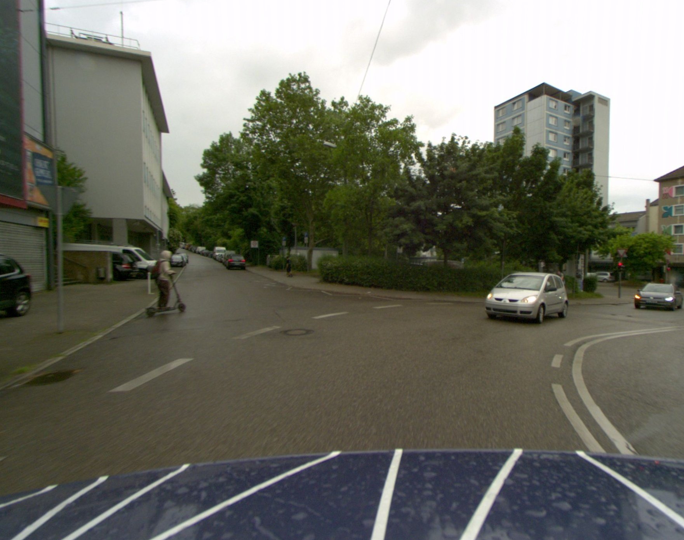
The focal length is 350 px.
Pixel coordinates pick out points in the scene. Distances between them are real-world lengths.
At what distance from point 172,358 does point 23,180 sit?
11616 millimetres

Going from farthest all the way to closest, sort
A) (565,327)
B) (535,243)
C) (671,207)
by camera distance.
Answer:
(671,207)
(535,243)
(565,327)

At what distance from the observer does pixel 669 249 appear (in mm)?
44066

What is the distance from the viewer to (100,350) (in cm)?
800

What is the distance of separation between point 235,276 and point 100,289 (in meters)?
10.6

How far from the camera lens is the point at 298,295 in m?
17.3

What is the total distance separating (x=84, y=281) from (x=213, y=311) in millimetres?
13353

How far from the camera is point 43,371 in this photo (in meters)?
6.64

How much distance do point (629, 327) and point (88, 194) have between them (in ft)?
104

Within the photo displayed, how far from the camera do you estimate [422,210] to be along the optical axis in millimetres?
16677

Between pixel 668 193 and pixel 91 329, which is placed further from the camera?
pixel 668 193

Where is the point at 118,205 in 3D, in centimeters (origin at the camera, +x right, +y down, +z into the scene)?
(-1496, -443, 2729)

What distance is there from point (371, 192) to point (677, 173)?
52208mm

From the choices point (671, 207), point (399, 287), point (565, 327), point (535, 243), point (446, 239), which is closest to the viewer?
point (565, 327)

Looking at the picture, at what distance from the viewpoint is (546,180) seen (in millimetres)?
21045

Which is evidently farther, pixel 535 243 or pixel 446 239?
pixel 535 243

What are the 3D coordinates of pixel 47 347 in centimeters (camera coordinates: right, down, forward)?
(-576, 155, 816)

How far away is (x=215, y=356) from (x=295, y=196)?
95.1 ft

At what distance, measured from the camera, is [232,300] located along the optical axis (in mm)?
15260

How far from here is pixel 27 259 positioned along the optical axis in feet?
55.3

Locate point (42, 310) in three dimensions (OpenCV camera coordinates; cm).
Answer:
(-927, 131, 1295)

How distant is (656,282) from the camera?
45.3 metres

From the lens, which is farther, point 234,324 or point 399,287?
point 399,287
